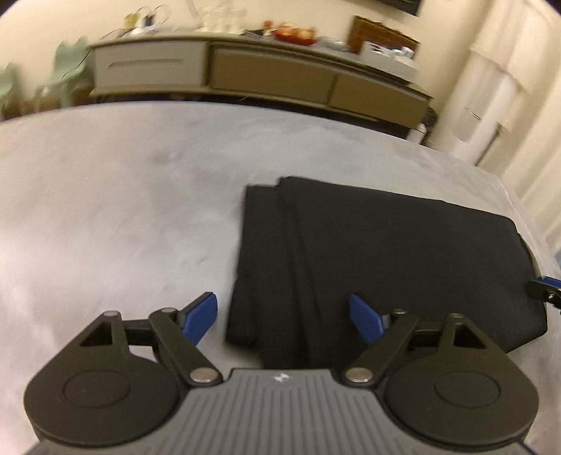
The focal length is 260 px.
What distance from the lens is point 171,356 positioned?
0.221 feet

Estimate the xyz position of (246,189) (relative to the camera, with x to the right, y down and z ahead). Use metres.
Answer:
(-0.031, -0.043, 0.220)

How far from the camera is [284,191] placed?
0.220 metres

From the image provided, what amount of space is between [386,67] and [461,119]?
0.625 metres

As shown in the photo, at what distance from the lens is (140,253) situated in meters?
0.165

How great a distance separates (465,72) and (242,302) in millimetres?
1741

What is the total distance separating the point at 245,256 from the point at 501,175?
1.816m

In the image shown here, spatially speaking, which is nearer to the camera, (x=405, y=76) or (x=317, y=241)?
(x=317, y=241)

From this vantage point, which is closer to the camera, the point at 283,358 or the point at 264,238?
the point at 283,358

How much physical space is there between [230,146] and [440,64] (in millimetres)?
1782

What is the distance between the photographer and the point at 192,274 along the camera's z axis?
0.542 feet

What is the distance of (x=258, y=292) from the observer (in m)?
0.159

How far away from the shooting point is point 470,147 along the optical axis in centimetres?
122.4

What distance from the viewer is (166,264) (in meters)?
0.165

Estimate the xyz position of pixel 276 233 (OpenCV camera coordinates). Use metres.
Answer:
(-0.005, -0.004, 0.193)

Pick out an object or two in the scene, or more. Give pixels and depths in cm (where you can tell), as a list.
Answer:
- grey table (105,210): 18.1 cm
- long low sideboard (266,73): 99.7 cm
- pale curtain (508,87)
- folded black garment (386,252): 19.1 cm

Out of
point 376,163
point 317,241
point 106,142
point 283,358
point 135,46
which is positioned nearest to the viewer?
point 283,358

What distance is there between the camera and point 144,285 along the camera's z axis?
15.2 cm
